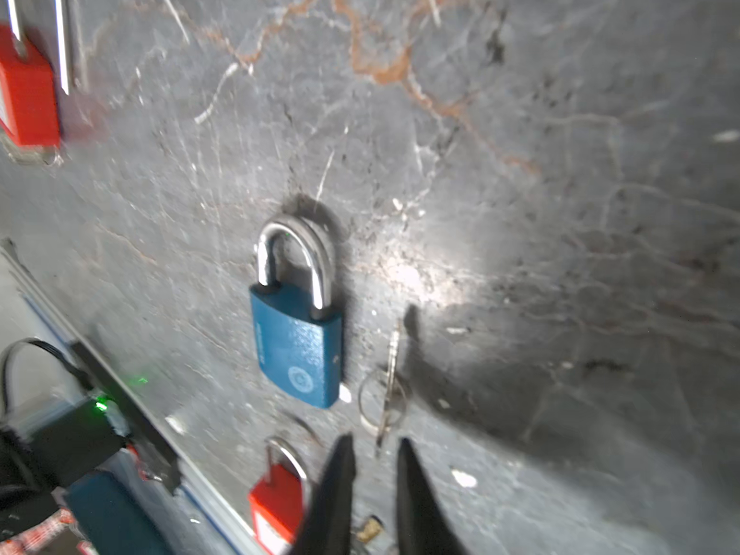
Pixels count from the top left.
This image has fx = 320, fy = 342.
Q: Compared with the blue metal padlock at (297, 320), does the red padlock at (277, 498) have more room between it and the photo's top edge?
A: Yes.
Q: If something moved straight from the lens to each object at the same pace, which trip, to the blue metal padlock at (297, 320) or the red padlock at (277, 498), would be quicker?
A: The blue metal padlock.
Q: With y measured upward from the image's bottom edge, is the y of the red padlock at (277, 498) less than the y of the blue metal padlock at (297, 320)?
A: Yes.
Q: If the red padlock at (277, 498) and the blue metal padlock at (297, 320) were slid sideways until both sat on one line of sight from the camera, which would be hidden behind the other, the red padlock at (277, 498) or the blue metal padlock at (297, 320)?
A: The red padlock.
